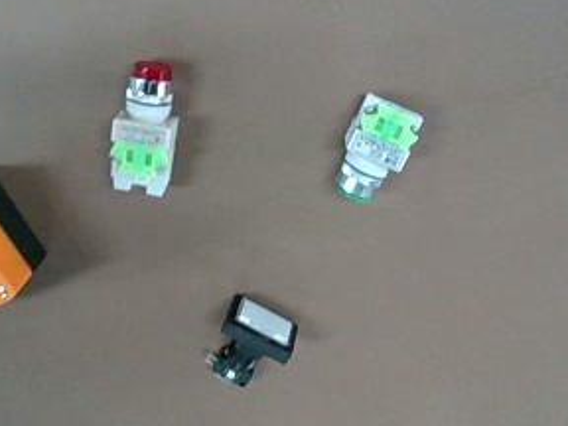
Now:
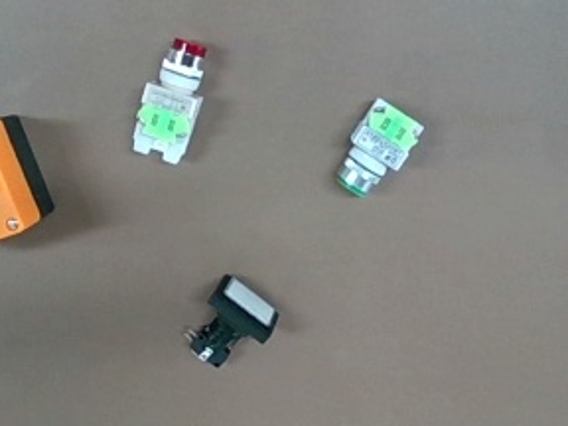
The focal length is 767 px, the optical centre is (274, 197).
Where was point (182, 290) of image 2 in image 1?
[193, 315]
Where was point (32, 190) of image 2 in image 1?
[17, 245]
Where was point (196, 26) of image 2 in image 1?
[157, 41]
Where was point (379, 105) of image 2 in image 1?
[370, 103]
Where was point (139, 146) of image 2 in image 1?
[119, 184]
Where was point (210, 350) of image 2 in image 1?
[232, 372]
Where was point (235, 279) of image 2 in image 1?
[246, 298]
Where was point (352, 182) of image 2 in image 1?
[351, 189]
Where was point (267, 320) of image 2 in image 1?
[285, 339]
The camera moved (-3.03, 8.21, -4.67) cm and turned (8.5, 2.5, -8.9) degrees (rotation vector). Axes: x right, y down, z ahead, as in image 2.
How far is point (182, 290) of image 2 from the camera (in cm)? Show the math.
Same point in image 1: (193, 315)
Lens distortion: small
With the camera's turn undone = (193, 315) rotated by (-8.5, -2.5, 8.9) degrees = (129, 418)
Disparity in y = 418 - 290 = 128 px
Pixels from centre = 418 - 197 = 221 px
Depth = (focal length × move down - pixels from centre × move ahead) / disparity = (767 × 8.21 - 221 × (-4.67)) / 128 = (6297.07 - (-1032.07)) / 128 = 7329.14 / 128 = 57.3 cm
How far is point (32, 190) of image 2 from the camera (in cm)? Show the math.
Same point in image 1: (17, 245)
Lens distortion: small
With the camera's turn undone = (17, 245) rotated by (-8.5, -2.5, 8.9) degrees = (-39, 318)
Disparity in y = 318 - 190 = 128 px
Pixels from centre = 318 - 197 = 121 px
Depth = (focal length × move down - pixels from centre × move ahead) / disparity = (767 × 8.21 - 121 × (-4.67)) / 128 = (6297.07 - (-565.07)) / 128 = 6862.14 / 128 = 53.6 cm
